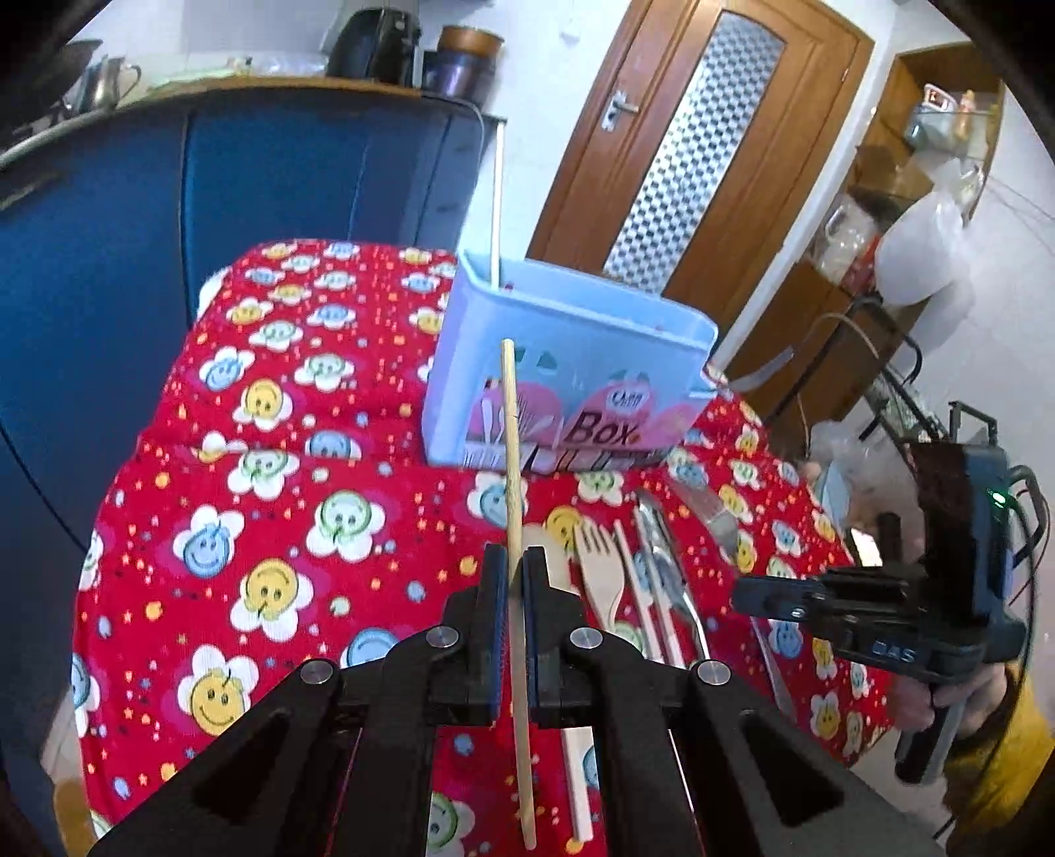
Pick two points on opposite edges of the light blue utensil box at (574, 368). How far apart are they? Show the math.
Actual size ≈ 12.5 cm
Edge pixels: (559, 470), (588, 275)
Apparent size = √((588 - 559)² + (470 - 275)²) = 197 px
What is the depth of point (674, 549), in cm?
23.9
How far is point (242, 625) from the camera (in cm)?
13.5
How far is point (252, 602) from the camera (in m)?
0.144
